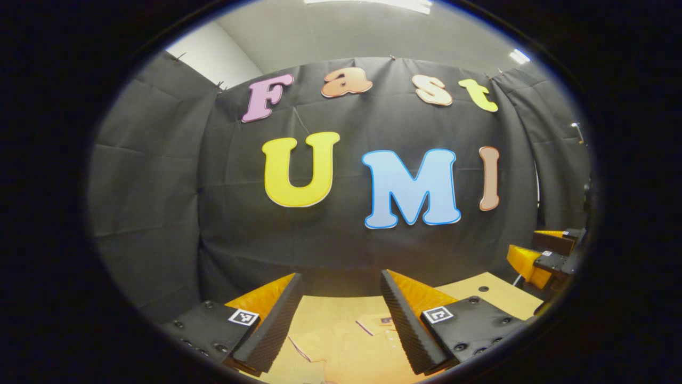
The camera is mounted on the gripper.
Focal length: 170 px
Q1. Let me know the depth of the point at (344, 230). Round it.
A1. ~64 cm

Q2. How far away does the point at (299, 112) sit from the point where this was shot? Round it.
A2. ~67 cm

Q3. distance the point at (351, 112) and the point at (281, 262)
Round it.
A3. ~79 cm

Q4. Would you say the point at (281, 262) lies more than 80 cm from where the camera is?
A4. no

